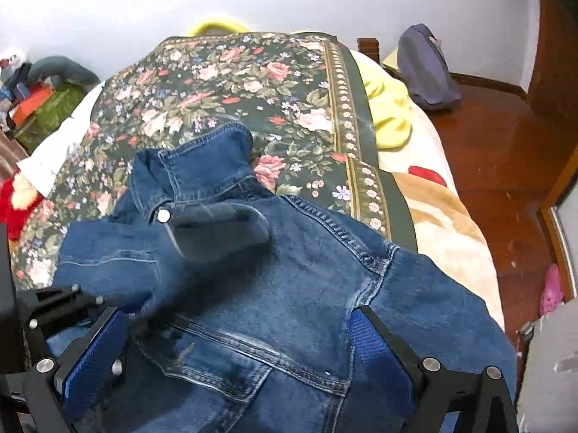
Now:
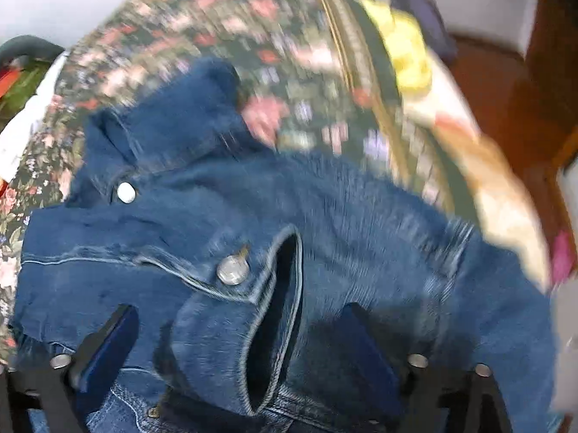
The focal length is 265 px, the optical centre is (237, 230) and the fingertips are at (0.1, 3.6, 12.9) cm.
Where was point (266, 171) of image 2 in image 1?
[265, 207]
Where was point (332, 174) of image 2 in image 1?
[308, 210]
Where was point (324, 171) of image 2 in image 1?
[303, 208]
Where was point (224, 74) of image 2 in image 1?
[243, 136]
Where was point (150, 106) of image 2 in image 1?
[186, 153]
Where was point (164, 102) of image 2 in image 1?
[198, 153]
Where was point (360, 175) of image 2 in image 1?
[327, 211]
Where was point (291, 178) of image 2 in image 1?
[281, 212]
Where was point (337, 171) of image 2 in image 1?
[310, 208]
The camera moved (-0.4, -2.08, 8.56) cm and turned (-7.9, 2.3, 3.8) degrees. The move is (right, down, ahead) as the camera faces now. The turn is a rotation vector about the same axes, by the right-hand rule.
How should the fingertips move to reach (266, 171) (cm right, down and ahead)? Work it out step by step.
Match in image 1: (265, 207)
Lens distortion: small
Corrected for the turn = (265, 207) rotated by (7.9, -2.3, -3.8) degrees = (252, 168)
Shift in x = 252 - 266 = -14 px
Pixels from centre = 252 - 237 = 15 px
Depth = (focal length × move right - pixels from centre × move ahead) / shift = (265 × (-0.4) - 15 × 8.56) / (-14) = (-106 - 128.4) / (-14) = -234.4 / (-14) = 16.7 cm
Right of the camera = (x - centre x) × depth / focal length = (266 - 237) × 16.7 / 265 = 1.8 cm
Down from the camera = (y - centre y) × depth / focal length = (171 - 230) × 16.7 / 265 = -3.7 cm
Offset = (right, down, depth) - fingertips = (1.8, -3.7, 16.7) - (0.1, 3.6, 12.9) = (1.7, -7.3, 3.8) cm
Between the fingers? no
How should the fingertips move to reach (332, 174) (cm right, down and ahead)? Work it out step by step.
Match in image 1: (308, 210)
Lens distortion: too large to triangulate
Depth ≈ 14.4 cm
Right of the camera ≈ 5.5 cm
Down from the camera ≈ -3.3 cm
Offset = (right, down, depth) - fingertips = (5.5, -3.3, 14.4) - (0.1, 3.6, 12.9) = (5.4, -6.9, 1.5) cm
Between the fingers? no
